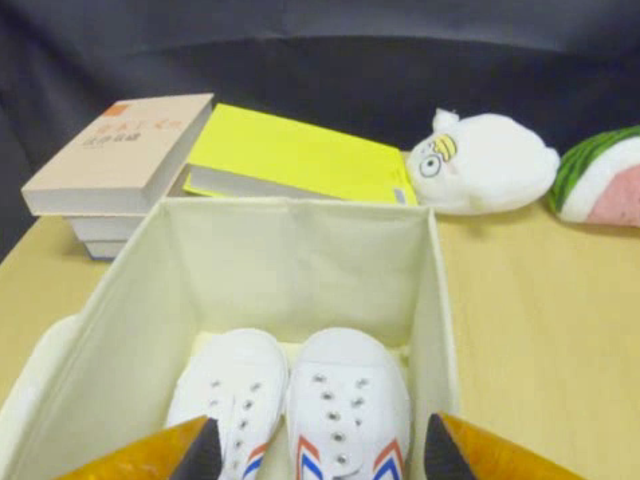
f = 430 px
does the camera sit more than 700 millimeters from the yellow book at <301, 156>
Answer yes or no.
No
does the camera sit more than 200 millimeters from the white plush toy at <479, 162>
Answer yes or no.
Yes
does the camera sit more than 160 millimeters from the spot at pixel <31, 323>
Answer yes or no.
Yes
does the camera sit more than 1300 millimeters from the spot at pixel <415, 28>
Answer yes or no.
No
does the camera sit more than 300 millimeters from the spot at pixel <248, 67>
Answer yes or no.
Yes
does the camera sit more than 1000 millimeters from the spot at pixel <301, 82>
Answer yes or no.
No
